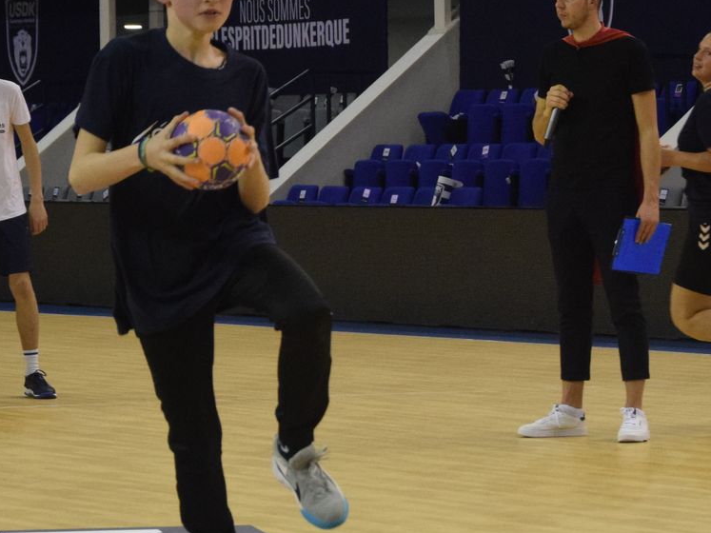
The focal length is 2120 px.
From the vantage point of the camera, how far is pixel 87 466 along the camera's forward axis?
9273mm

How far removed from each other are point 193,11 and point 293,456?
44.6 inches

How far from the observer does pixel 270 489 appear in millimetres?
8569

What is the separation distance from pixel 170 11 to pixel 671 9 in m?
15.7

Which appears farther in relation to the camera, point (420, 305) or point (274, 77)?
point (274, 77)

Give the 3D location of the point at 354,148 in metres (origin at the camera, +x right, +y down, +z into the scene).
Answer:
(-0.01, -1.21, 21.64)

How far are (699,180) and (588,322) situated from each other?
917 mm

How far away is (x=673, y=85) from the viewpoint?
19.6 m

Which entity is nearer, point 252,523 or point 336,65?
point 252,523

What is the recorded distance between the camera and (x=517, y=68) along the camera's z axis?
21481 millimetres

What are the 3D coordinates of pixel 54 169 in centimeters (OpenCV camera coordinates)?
(-364, -117, 2587)

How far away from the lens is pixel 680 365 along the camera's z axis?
14.4 meters

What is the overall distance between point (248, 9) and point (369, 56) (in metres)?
2.17

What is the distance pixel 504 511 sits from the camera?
26.1 ft

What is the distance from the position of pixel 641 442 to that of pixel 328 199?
11098 millimetres

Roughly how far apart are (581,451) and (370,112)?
12.5m

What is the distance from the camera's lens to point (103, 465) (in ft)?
30.5

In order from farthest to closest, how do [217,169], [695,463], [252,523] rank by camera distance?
[695,463] → [252,523] → [217,169]

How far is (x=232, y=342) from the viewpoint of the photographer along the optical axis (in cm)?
1698

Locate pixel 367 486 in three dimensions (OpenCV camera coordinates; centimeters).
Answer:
(5, 90, 868)

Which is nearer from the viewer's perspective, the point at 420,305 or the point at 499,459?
the point at 499,459

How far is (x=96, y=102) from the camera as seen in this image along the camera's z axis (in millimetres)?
5181

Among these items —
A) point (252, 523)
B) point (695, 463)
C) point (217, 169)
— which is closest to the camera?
point (217, 169)
